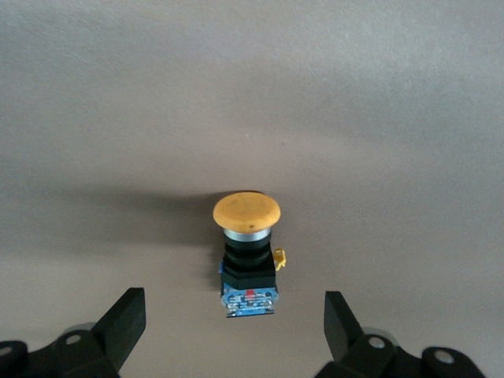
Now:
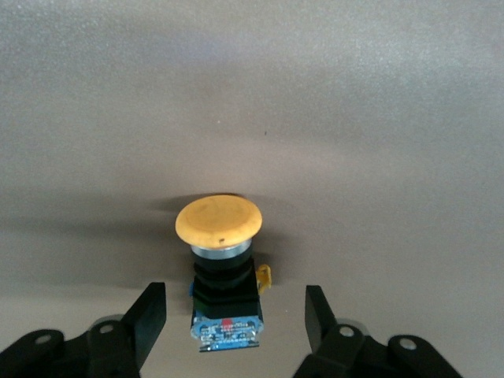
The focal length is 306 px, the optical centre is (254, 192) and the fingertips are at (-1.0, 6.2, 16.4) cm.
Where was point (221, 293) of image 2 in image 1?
[247, 268]
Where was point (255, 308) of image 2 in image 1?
[273, 281]
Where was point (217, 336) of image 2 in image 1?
[242, 304]
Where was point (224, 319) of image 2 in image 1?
[247, 290]
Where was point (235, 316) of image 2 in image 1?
[256, 288]
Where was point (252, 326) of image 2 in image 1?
[269, 296]
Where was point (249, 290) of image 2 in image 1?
[268, 267]
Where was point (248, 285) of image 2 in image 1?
[268, 263]
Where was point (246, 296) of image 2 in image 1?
[266, 272]
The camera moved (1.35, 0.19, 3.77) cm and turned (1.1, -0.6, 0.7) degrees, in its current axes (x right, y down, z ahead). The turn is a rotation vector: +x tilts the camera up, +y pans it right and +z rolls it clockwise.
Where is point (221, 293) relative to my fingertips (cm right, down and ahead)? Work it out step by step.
Match in image 1: (247, 268)
Lens distortion: small
With the camera's turn undone = (247, 268) rotated by (-1.1, 0.6, -0.7) degrees = (251, 274)
Disparity in x = 251 − 221 = 30 px
Pixels from centre = 251 − 254 = -3 px
Depth = (focal length × move right − pixels from centre × move ahead) ÷ disparity = (306 × 1.35 − (-3) × 3.77) ÷ 30 = (413.1 − (-11.31)) ÷ 30 = 424.41 ÷ 30 = 14.1 cm
Right of the camera = (x − centre x) × depth ÷ focal length = (221 − 254) × 14.1 ÷ 306 = -1.5 cm
Down from the camera = (y − centre y) × depth ÷ focal length = (293 − 192) × 14.1 ÷ 306 = 4.7 cm
Offset = (right, down, depth) − fingertips = (-1.5, 4.7, 14.1) − (-1.0, 6.2, 16.4) = (-0.5, -1.5, -2.3) cm
If I closed now, would that point be between the fingertips? maybe
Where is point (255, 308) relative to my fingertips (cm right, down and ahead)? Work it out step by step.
Match in image 1: (273, 281)
Lens distortion: small
With the camera's turn undone = (273, 281) rotated by (-1.1, 0.6, -0.7) degrees = (277, 287)
Disparity in x = 277 − 255 = 22 px
Pixels from centre = 277 − 254 = 23 px
Depth = (focal length × move right − pixels from centre × move ahead) ÷ disparity = (306 × 1.35 − 23 × 3.77) ÷ 22 = (413.1 − 86.71) ÷ 22 = 326.39 ÷ 22 = 14.8 cm
Right of the camera = (x − centre x) × depth ÷ focal length = (255 − 254) × 14.8 ÷ 306 = 0.0 cm
Down from the camera = (y − centre y) × depth ÷ focal length = (308 − 192) × 14.8 ÷ 306 = 5.6 cm
Offset = (right, down, depth) − fingertips = (0.0, 5.6, 14.8) − (-1.0, 6.2, 16.4) = (1.0, -0.6, -1.6) cm
If I closed now, would that point be between the fingertips? yes
